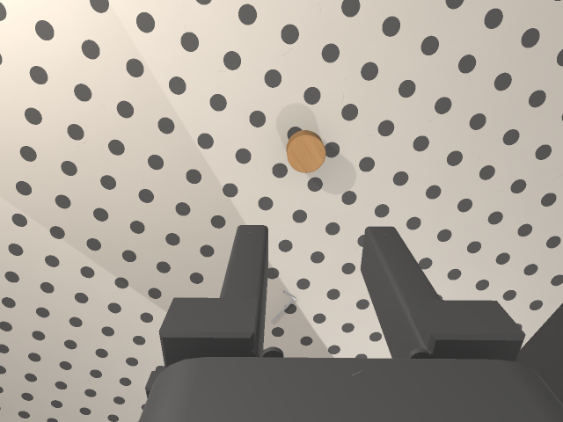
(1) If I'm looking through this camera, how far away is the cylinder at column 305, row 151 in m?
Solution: I'd estimate 0.387 m.
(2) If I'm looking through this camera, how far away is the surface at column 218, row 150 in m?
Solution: I'd estimate 0.413 m.
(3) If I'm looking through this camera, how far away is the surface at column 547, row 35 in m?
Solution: I'd estimate 0.367 m.
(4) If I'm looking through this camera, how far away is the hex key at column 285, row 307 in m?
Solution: I'd estimate 0.503 m.
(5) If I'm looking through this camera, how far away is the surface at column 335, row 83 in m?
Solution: I'd estimate 0.384 m.
